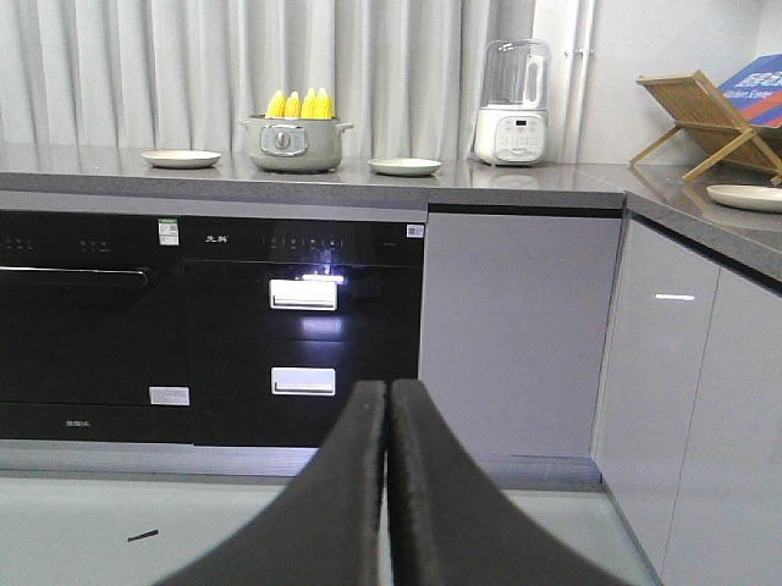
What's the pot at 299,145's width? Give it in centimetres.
approximately 13 centimetres
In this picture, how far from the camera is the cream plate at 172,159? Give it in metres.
approximately 1.52 metres
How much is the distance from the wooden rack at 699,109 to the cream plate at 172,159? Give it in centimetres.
approximately 139 centimetres
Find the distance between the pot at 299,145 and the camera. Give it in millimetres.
approximately 1493 millimetres
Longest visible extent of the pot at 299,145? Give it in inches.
approximately 9 inches
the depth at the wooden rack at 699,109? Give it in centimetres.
approximately 164 centimetres
